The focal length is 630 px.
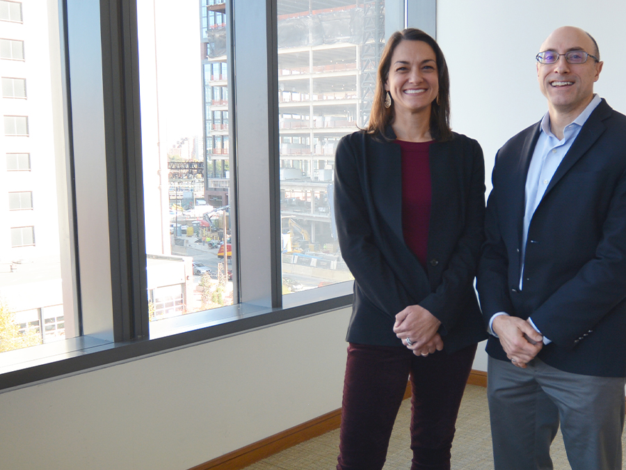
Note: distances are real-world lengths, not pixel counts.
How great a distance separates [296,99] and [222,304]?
3.77 feet

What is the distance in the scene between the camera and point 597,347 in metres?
1.57

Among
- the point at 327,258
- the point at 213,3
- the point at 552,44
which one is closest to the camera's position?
the point at 552,44

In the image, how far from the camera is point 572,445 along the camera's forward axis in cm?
164

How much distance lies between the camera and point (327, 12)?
3.55 meters

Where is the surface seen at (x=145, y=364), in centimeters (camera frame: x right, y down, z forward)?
(-65, 50, 245)

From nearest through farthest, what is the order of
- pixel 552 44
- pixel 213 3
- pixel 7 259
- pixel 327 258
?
pixel 552 44
pixel 7 259
pixel 213 3
pixel 327 258

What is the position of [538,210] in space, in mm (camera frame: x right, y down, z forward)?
(600, -65, 1647)

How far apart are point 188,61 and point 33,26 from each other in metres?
0.68

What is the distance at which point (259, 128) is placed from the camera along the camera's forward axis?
2.96 m

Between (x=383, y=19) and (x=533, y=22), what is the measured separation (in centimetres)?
93

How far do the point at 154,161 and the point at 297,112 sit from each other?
0.95 meters

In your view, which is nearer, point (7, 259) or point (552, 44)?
point (552, 44)

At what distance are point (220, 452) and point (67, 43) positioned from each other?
1.77 m

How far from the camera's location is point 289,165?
3296 mm

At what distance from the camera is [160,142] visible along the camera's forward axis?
107 inches

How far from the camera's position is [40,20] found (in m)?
2.38

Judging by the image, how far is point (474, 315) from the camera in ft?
6.03

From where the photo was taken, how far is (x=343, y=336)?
3332mm

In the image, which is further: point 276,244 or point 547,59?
point 276,244

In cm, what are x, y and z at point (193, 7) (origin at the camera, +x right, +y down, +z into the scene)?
(-54, -103, 288)

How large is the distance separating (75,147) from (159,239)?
511 mm

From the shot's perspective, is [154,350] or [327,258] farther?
[327,258]
